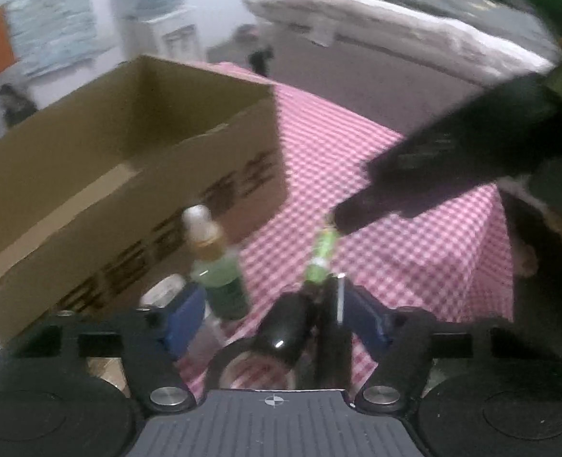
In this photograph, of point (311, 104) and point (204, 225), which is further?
point (311, 104)

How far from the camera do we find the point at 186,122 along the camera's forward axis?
1.240ft

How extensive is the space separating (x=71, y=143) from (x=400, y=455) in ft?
1.24

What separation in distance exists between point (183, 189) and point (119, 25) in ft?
5.64

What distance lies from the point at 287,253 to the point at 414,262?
0.332ft

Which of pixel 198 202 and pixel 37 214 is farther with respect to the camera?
pixel 37 214

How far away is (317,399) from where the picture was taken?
6.3 centimetres

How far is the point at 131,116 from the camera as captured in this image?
1.166ft

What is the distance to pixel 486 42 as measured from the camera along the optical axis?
44.2cm

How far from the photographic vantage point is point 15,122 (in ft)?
2.78

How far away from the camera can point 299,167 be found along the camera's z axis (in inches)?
14.02

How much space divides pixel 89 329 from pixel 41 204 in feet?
1.02

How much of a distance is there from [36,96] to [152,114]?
1.45 m

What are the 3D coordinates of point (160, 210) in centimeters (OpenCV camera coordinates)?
(-7.2, -1.0, 20.6)

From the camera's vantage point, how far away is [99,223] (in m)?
0.18

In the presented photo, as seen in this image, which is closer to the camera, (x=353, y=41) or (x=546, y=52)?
(x=546, y=52)

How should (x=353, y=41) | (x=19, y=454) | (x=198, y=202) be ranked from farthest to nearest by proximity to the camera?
(x=353, y=41) → (x=198, y=202) → (x=19, y=454)

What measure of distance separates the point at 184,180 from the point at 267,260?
10.5cm

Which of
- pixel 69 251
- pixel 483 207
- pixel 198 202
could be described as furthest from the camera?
pixel 483 207

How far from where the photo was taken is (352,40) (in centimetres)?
60.9

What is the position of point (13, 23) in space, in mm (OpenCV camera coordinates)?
(-1175, -875, 1047)

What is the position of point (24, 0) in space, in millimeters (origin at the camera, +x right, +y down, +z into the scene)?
(-1125, -974, 1023)

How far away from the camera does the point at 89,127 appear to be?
32.4 cm
